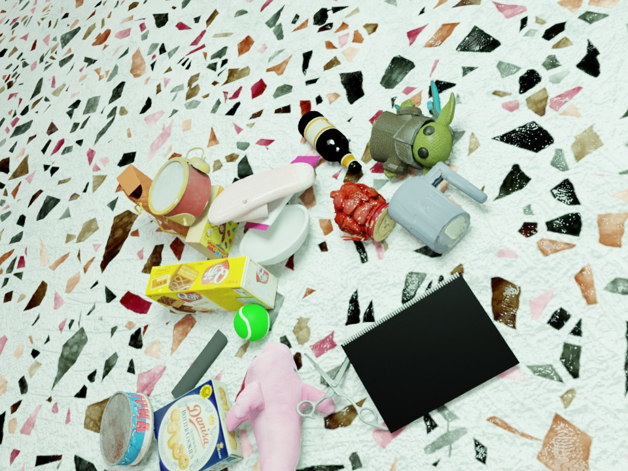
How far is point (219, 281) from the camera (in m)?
1.09
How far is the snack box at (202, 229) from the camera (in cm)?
120.6
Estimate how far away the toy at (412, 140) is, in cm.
104.1
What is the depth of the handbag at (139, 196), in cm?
126.0
